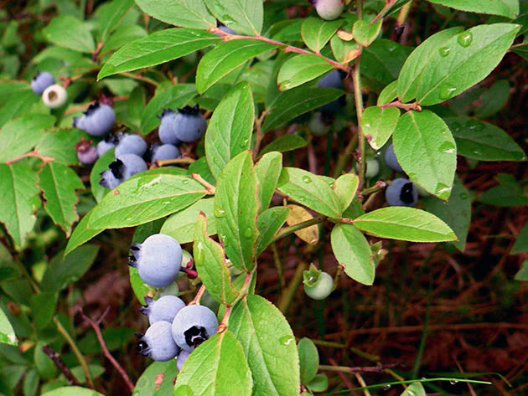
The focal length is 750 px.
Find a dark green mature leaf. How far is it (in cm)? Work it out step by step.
Position in the image: (157, 49)
Edge pixels: (99, 72), (216, 35)
Span in the image = √((216 - 99)² + (72 - 35)²) = 123 px
Actual span ≈ 2.3 cm
Distance = focal length · actual span / span in the image = 750 · 2.3 / 123 = 14.0 cm
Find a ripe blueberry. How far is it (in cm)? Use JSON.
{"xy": [157, 259], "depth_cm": 13.2}
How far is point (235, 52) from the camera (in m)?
0.14
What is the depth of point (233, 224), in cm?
12.6
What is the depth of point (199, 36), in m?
0.15
